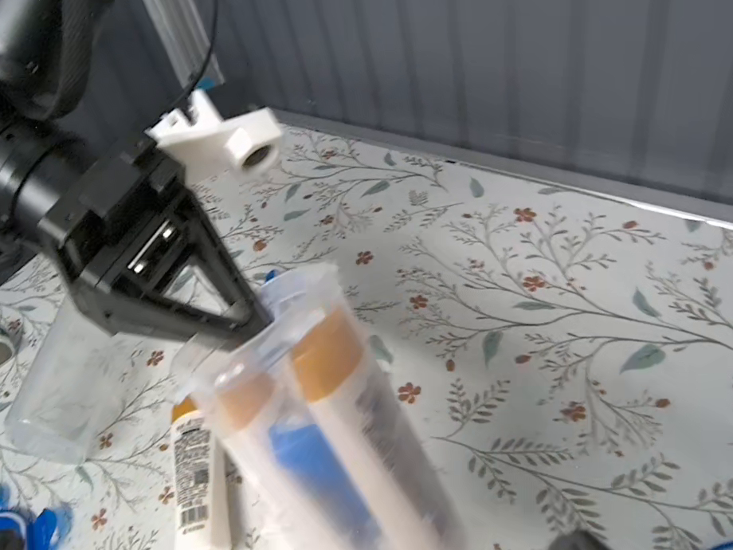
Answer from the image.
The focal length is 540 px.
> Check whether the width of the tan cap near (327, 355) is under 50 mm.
yes
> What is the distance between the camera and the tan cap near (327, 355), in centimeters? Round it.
21 cm
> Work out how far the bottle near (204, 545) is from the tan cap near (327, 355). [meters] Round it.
0.20 m
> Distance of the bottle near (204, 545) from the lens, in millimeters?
339 mm
